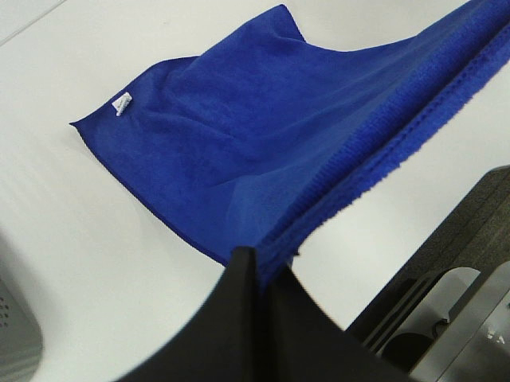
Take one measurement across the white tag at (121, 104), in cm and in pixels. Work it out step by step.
Actual span ≈ 2.5 cm
Opposite edges: (115, 109), (131, 97)
Span in the image = √((131 − 115)² + (109 − 97)²) = 20 px
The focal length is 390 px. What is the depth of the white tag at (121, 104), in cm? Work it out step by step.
Depth = focal length × actual span ÷ span in the image = 390 × 2.5 ÷ 20 = 48.8 cm
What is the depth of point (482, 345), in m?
0.61
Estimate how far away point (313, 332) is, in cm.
7.4
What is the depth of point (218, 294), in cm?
8.9
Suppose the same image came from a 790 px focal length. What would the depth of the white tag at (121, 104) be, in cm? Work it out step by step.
Depth = focal length × actual span ÷ span in the image = 790 × 2.5 ÷ 20 = 98.8 cm
